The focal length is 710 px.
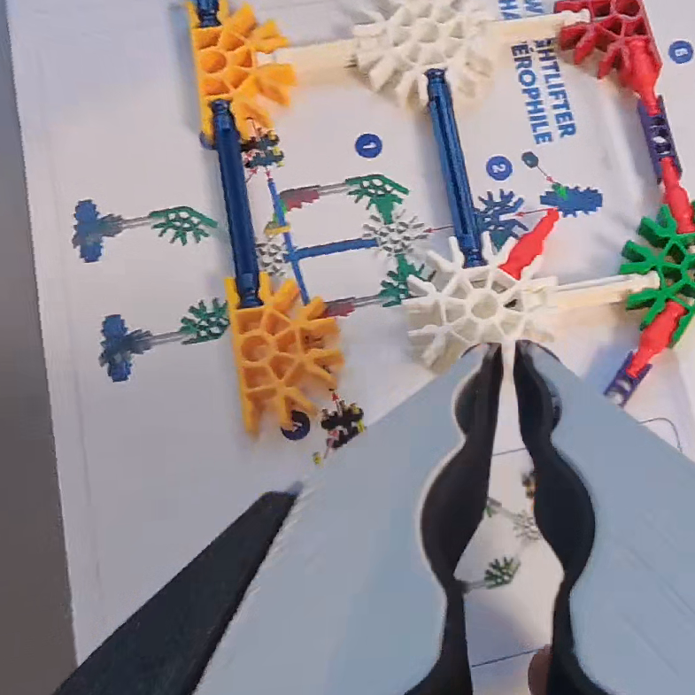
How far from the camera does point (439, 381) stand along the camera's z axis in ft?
0.394

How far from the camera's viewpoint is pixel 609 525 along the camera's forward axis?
0.271 feet

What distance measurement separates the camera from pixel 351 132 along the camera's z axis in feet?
0.641

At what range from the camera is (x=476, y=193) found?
0.606 feet

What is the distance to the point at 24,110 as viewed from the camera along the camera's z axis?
210mm

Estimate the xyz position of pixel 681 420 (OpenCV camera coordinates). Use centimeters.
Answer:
(8.1, 1.8, 15.7)

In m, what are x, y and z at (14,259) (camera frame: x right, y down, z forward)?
(-0.074, -0.019, 0.197)

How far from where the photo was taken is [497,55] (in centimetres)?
19.2

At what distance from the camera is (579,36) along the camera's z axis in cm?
19.0

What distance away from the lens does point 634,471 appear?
0.091 metres

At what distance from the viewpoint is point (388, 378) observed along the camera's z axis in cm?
17.3

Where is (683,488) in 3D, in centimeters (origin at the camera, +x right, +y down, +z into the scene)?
(4.5, 1.9, 8.6)
